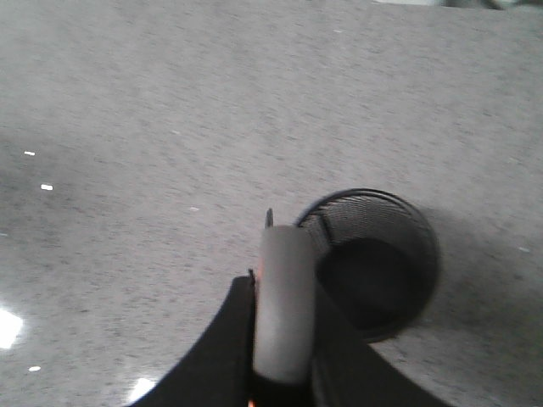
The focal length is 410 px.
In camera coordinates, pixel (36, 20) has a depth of 0.580 m.
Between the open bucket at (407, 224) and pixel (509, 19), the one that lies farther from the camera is pixel (509, 19).
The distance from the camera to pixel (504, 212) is 0.327 m.
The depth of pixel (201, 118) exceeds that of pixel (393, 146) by 0.066 m.
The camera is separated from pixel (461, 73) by 0.386 m.
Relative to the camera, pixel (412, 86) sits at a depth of 0.394 m.
